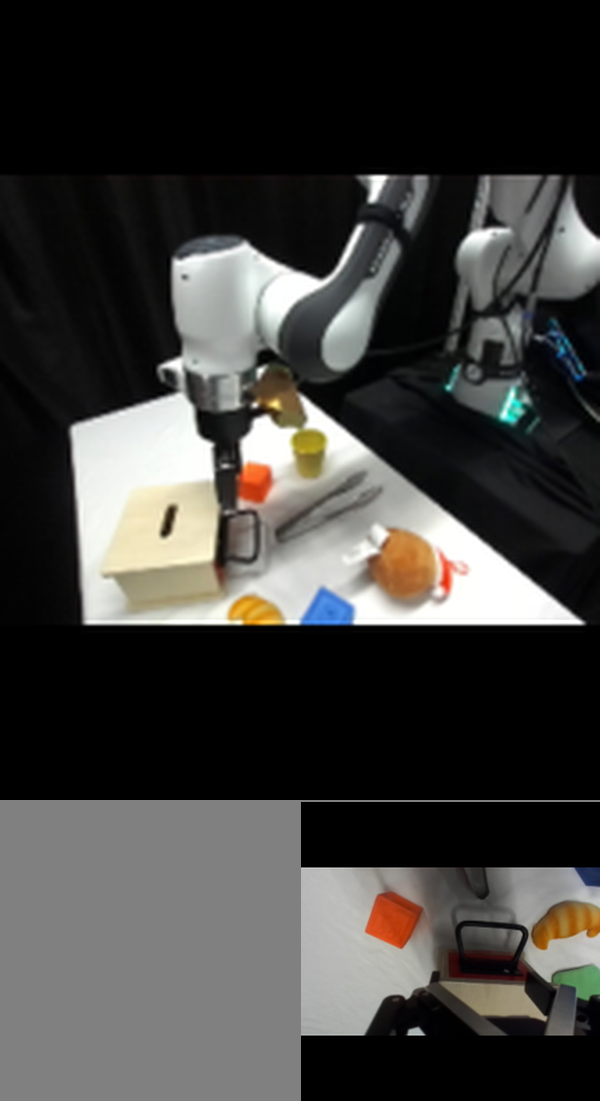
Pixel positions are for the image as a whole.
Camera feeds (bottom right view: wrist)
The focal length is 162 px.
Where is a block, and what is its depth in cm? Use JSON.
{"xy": [393, 920], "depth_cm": 21.8}
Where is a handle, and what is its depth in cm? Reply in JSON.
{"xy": [491, 944], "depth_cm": 28.6}
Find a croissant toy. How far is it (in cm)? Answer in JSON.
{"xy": [568, 924], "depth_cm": 24.9}
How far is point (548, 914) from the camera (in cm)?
26.1
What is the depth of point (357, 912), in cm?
26.2
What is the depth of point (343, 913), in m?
0.263
